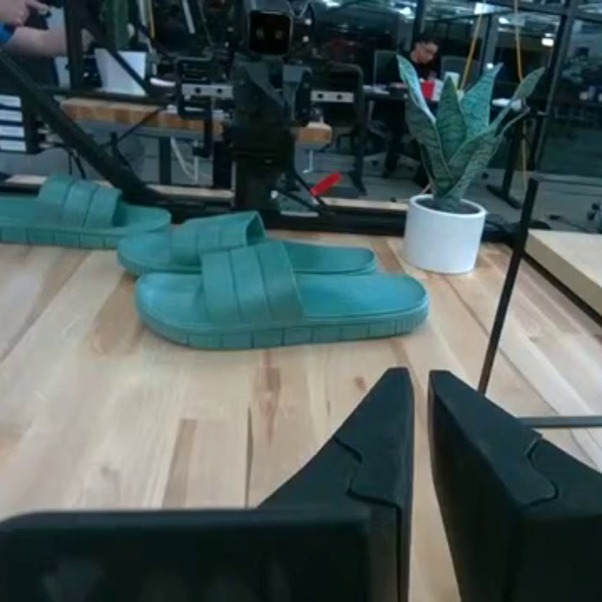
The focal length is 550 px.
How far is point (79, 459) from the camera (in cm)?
31.5
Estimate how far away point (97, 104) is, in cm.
157.8
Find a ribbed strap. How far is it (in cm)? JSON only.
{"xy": [79, 201], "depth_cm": 58.5}
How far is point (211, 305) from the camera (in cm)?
42.8
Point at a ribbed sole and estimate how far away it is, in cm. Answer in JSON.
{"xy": [303, 335], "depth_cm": 46.1}
